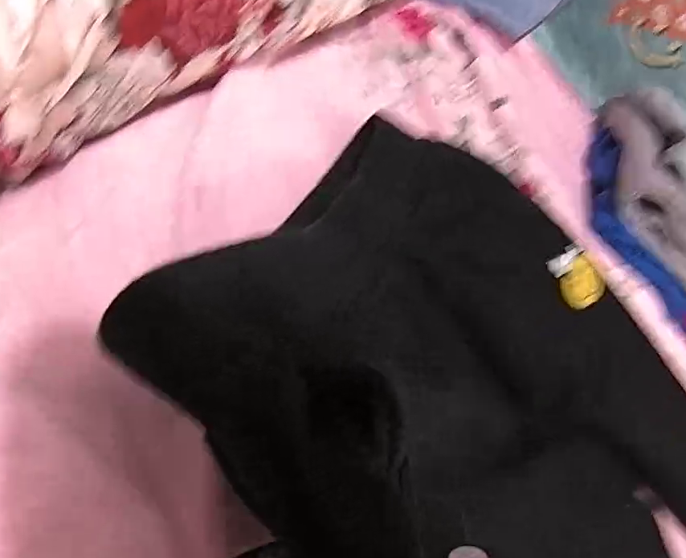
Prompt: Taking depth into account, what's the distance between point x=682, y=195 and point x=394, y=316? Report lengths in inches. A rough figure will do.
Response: 13

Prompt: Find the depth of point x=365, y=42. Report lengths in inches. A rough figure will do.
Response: 15

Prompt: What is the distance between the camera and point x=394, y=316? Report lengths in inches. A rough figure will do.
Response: 10

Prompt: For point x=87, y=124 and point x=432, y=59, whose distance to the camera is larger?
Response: point x=432, y=59

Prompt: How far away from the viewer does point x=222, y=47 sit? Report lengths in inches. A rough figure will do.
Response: 9

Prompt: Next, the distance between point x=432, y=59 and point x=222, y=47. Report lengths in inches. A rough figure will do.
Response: 10

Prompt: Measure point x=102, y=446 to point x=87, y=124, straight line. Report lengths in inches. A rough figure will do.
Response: 5

